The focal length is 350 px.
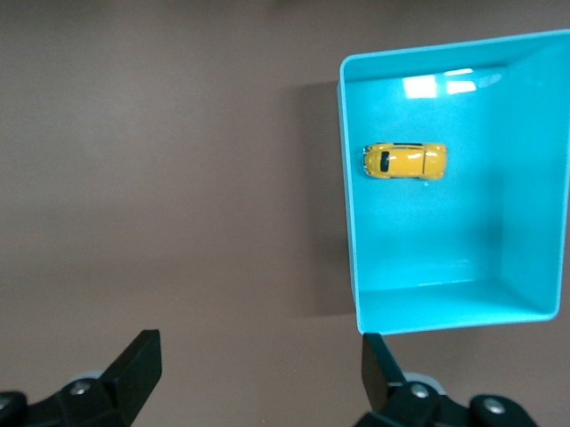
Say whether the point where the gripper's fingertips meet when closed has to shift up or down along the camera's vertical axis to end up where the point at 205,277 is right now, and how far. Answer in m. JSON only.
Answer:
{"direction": "down", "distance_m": 0.033}

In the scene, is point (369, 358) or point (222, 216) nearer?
point (369, 358)

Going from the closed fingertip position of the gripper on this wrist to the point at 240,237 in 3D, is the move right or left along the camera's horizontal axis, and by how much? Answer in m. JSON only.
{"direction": "left", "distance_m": 0.056}

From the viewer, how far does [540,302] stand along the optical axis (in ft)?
1.364

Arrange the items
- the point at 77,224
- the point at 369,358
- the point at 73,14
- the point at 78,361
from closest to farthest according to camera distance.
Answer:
1. the point at 369,358
2. the point at 73,14
3. the point at 77,224
4. the point at 78,361

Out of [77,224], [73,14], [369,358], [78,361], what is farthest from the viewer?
[78,361]

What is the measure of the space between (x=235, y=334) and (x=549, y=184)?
45.8cm

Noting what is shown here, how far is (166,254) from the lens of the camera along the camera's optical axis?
50.6 centimetres

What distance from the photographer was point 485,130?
1.513ft

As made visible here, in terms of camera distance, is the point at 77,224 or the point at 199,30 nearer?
the point at 199,30

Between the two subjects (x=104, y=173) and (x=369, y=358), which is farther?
(x=104, y=173)

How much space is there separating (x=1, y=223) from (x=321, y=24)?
531 mm

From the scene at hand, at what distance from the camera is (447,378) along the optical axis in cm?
54.5

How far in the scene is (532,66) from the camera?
1.231ft

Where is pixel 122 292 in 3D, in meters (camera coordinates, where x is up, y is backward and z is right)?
(-0.117, -0.520, -0.250)

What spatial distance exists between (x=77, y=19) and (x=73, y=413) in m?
0.507

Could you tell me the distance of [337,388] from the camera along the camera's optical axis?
21.72 inches

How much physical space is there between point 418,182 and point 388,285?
157mm

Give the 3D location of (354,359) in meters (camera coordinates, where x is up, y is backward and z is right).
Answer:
(-0.228, -0.540, 0.105)

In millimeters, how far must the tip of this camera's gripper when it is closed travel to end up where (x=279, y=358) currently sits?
412

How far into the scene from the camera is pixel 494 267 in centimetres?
49.7

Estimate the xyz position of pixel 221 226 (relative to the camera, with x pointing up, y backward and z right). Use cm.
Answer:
(-1.7, -49.6, -9.5)

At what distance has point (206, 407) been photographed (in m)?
0.563

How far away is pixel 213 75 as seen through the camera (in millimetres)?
452

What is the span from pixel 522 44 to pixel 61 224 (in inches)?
24.50

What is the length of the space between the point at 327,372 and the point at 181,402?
0.245 meters

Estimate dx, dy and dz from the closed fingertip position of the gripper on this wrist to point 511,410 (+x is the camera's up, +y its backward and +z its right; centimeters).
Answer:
(0.7, 7.1, 7.2)
